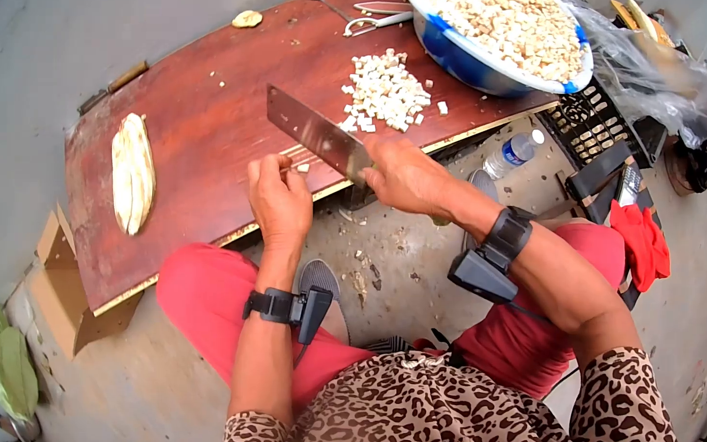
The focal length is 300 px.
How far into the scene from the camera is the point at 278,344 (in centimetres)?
30.0

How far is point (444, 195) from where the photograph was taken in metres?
0.272

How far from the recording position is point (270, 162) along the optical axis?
341mm

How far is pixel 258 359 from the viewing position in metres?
0.285

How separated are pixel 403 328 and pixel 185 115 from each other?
24.60 inches

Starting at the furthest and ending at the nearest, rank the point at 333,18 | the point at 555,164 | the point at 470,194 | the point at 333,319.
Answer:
the point at 555,164 > the point at 333,319 > the point at 333,18 > the point at 470,194

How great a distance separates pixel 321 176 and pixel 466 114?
10.08 inches

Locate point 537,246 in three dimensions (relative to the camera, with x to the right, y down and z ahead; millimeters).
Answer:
(170, 22, 236)

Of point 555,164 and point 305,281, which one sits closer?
point 305,281

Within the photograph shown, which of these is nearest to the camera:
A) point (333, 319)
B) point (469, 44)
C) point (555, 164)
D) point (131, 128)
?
point (469, 44)

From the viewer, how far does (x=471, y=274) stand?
25.8 centimetres

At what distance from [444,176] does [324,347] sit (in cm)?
27.1

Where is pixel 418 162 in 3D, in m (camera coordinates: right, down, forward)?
(0.065, -0.059, 0.288)

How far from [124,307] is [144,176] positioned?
1.536 feet

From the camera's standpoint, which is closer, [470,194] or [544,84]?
[470,194]

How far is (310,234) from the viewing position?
688mm

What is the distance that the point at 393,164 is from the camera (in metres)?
0.290

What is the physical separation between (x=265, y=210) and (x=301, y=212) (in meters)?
0.041

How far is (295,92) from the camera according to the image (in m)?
0.421

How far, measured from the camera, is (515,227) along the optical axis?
0.244 meters

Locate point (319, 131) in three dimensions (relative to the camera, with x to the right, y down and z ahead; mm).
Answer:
(-51, -137, 438)

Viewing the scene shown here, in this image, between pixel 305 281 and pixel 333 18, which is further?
pixel 305 281

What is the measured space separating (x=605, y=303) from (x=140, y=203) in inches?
23.30
